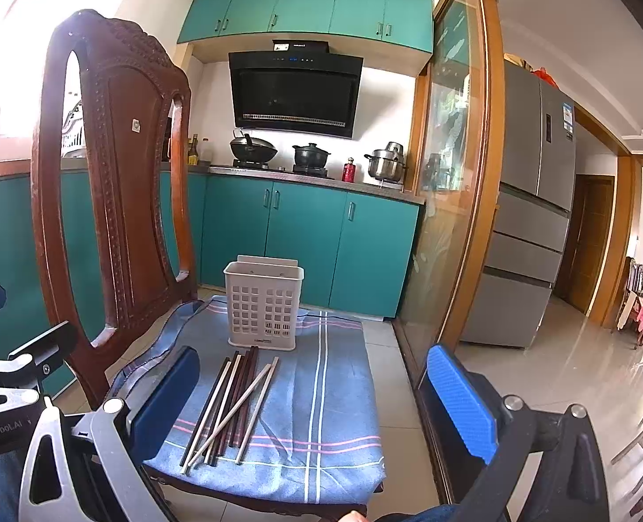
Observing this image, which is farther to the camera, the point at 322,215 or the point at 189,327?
the point at 322,215

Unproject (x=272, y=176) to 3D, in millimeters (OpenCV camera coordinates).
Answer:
(-273, -480, 1472)

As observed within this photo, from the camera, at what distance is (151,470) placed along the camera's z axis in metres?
0.213

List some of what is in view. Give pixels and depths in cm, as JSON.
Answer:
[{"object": "cloth", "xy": [332, 407], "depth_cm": 37.4}, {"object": "holder", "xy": [264, 307], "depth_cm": 49.4}]

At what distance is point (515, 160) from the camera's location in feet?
3.940

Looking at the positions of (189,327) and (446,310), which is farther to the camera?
(446,310)

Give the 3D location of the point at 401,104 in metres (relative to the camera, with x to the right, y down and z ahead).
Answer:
(0.621, -1.207, 1.787)

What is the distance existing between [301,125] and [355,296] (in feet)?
4.089

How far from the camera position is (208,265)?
1.639 meters

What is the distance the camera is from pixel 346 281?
1.617 metres

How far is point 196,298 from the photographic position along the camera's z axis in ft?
2.038

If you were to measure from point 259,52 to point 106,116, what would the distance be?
159.3 centimetres

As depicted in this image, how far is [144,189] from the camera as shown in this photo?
1.328 feet

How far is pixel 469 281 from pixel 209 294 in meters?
1.441

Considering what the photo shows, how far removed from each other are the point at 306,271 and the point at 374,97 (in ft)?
4.643

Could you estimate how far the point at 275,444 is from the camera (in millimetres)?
294

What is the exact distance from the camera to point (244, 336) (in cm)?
51.0

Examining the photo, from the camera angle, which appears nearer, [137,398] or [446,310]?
[137,398]
